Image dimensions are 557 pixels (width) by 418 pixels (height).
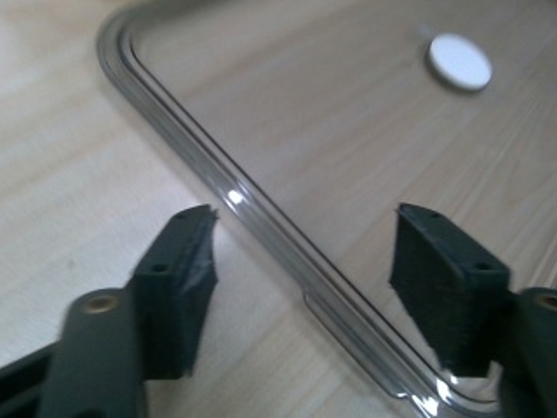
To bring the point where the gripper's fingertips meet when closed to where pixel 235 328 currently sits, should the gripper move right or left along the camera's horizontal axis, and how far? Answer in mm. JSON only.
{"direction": "left", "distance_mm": 20}

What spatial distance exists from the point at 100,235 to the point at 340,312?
0.271 ft

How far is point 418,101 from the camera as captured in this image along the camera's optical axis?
0.185 metres

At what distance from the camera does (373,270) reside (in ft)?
0.459

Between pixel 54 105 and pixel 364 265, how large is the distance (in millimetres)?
125

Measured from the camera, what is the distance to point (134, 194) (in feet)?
0.414

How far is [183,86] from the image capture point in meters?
0.150

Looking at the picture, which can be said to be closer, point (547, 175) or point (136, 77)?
point (136, 77)

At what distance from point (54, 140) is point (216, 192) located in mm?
57

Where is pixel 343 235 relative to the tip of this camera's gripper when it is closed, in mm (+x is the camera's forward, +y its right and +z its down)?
(28, 18, 3)

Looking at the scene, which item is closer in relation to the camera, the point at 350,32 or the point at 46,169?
the point at 46,169

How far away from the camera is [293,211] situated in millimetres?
141

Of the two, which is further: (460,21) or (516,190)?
(460,21)

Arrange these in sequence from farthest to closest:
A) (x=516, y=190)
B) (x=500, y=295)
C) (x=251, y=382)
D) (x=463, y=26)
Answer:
(x=463, y=26)
(x=516, y=190)
(x=251, y=382)
(x=500, y=295)

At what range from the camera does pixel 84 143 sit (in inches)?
5.05

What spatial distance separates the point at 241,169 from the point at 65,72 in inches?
2.94

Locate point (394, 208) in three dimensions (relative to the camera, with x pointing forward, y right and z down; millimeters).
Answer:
(154, 47, 0)

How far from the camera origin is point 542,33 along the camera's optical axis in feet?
0.808

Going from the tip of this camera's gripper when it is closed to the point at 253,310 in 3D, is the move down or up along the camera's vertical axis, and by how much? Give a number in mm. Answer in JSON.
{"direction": "down", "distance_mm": 25}

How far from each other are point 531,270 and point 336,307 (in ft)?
0.305

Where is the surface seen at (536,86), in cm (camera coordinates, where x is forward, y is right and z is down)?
(21.9, 14.8, -7.0)

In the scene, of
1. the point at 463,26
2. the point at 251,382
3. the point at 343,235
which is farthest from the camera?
the point at 463,26

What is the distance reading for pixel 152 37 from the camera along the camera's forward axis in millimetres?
155

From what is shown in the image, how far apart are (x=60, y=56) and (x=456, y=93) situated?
0.184m

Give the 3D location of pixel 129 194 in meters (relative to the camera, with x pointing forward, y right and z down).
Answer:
(0.126, -0.050, -0.005)

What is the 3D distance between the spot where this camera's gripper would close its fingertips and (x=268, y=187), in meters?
0.034

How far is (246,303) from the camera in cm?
12.2
